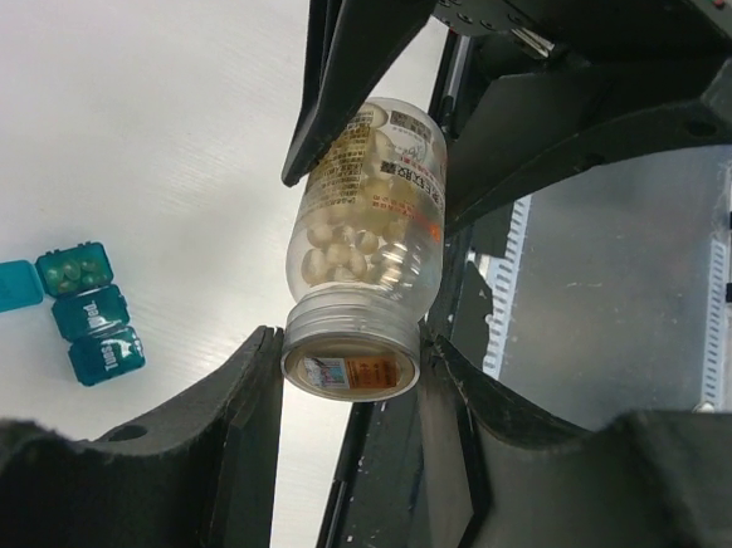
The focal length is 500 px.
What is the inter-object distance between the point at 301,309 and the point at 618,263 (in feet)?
1.819

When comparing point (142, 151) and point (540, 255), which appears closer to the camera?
point (142, 151)

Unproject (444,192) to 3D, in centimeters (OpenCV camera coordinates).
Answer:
(2.8, -2.8, 17.4)

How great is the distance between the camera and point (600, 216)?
584 mm

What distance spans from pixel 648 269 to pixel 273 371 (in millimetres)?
630

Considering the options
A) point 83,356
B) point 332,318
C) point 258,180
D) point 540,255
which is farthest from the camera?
point 540,255

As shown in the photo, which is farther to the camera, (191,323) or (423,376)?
(191,323)

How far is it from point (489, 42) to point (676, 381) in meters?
0.464

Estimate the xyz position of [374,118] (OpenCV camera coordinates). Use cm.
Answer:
(0.3, -5.2, 16.5)

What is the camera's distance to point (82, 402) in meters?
0.314

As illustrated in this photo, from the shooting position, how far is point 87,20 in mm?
347

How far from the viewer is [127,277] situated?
1.106ft

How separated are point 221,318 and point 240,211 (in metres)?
0.084

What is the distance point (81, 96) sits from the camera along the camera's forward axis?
0.339 metres

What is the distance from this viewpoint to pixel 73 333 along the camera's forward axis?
0.298m

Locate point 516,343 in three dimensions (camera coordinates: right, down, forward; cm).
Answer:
(15.0, 7.0, 49.2)

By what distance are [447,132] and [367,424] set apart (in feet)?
0.937

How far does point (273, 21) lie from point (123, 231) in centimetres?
22.0

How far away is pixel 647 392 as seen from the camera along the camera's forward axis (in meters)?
0.580

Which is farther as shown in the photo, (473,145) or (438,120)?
(438,120)

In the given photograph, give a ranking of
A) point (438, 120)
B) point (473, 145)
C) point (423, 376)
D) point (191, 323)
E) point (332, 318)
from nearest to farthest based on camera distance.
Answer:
point (423, 376) → point (332, 318) → point (473, 145) → point (191, 323) → point (438, 120)

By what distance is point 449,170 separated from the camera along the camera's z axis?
0.640 feet

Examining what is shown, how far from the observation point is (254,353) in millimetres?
116
